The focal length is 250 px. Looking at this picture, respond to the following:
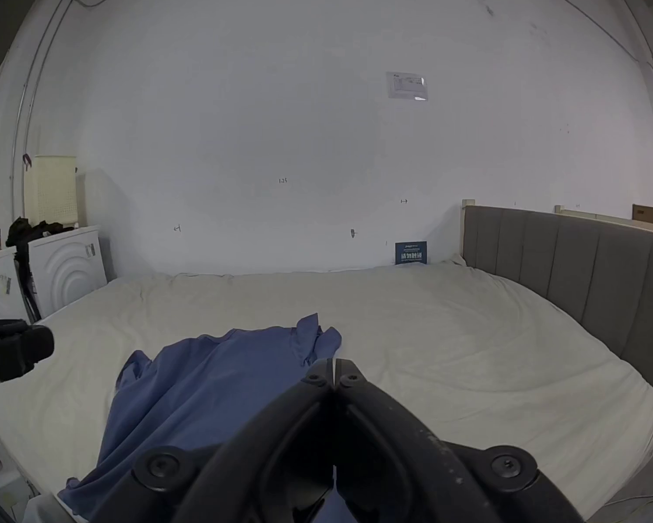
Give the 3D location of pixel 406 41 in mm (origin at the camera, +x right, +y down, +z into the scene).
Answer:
(428, -1215, 969)

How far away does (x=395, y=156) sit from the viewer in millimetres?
1144

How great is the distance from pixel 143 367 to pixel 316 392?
589mm

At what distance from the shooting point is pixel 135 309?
755 millimetres

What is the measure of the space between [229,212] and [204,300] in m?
0.533

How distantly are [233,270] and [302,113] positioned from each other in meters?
0.890

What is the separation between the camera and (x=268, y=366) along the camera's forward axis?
49.7cm

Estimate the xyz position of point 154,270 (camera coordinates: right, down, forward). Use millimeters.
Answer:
(-1060, 60, 1299)

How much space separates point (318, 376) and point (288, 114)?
128.6 cm

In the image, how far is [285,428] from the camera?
0.063 metres

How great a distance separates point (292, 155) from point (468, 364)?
44.44 inches

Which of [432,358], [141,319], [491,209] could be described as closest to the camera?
[432,358]

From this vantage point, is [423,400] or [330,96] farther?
[330,96]

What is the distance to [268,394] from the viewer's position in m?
0.415

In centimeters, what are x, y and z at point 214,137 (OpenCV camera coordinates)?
(-60.0, -64.5, 112.2)

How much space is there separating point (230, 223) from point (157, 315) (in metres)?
0.643

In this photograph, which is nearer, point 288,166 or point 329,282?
point 329,282

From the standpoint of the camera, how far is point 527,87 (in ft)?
3.225

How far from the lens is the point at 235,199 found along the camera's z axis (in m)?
1.202

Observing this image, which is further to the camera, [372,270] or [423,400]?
[372,270]

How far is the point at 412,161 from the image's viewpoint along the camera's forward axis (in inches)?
45.22

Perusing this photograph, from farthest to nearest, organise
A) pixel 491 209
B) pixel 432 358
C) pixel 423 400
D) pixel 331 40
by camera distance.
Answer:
pixel 331 40 → pixel 491 209 → pixel 432 358 → pixel 423 400

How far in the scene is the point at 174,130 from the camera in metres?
1.104
